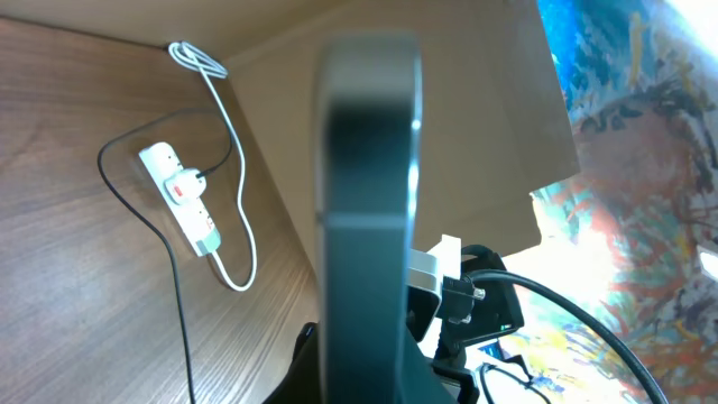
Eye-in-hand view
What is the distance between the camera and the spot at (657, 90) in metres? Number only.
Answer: 2.23
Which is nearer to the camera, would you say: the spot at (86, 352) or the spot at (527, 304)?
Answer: spot at (86, 352)
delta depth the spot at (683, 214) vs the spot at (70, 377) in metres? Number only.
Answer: 2.03
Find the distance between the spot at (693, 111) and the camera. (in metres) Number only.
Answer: 2.25
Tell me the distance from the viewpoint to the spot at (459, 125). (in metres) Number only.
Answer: 0.95
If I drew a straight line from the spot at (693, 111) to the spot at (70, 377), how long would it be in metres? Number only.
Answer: 3.13
